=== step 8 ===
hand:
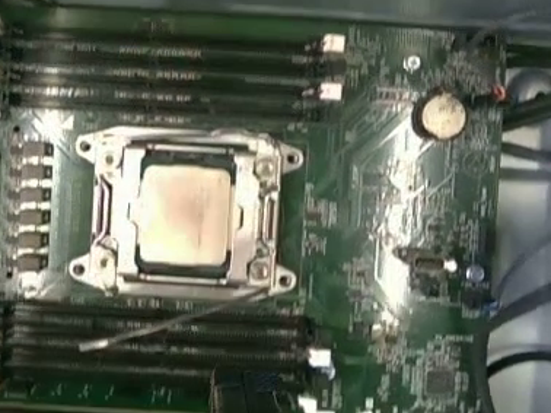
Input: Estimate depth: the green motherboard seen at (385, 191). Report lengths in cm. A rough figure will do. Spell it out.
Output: Twenty-eight centimetres
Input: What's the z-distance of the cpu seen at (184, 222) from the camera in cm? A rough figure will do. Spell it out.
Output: Twenty-six centimetres
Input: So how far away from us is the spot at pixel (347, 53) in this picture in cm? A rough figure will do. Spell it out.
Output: Twenty-seven centimetres
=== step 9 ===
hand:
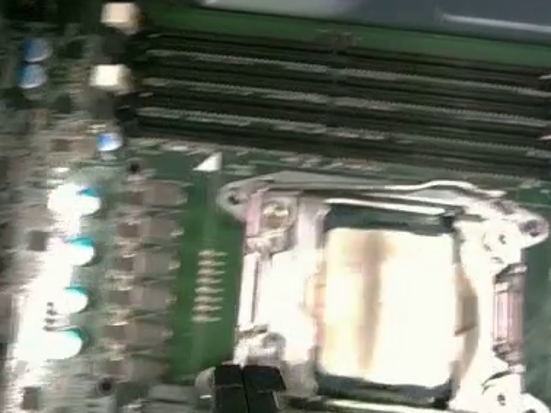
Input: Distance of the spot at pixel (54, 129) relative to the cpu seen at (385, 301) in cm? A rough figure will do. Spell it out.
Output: Twelve centimetres
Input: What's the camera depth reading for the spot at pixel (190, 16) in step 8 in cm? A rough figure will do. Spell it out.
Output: Twenty-six centimetres
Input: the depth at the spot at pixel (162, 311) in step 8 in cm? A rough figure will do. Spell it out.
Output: Twenty-six centimetres
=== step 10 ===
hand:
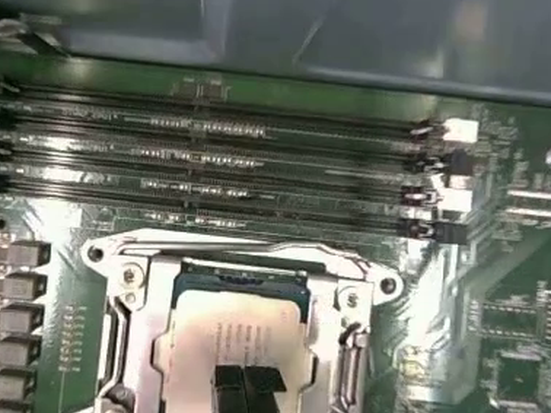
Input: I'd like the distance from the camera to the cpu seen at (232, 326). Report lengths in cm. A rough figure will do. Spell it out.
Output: Eighteen centimetres
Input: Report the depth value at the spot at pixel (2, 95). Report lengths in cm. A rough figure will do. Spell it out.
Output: Seventeen centimetres
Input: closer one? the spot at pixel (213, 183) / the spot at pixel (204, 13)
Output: The spot at pixel (204, 13)
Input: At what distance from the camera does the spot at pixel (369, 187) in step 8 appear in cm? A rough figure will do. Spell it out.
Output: Twenty-seven centimetres
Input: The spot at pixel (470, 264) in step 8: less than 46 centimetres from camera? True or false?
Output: True
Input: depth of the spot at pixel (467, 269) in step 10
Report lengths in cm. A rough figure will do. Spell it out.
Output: Twenty centimetres
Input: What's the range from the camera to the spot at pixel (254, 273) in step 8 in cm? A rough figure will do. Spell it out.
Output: Twenty-seven centimetres
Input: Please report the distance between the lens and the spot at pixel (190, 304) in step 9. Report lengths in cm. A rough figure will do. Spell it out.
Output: Eighteen centimetres
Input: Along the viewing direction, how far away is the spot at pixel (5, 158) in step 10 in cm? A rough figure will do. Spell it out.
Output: Eighteen centimetres
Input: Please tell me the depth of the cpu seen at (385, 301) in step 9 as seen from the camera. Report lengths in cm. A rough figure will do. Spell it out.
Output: Eighteen centimetres
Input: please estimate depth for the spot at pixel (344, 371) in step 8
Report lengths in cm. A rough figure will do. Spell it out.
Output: Twenty-eight centimetres
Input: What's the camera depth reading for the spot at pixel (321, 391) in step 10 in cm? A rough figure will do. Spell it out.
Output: Nineteen centimetres
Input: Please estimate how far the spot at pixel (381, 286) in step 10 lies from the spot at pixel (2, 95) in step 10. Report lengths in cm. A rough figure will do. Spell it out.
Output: Fourteen centimetres
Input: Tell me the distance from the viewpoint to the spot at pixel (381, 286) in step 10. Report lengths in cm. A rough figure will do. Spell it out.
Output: Nineteen centimetres
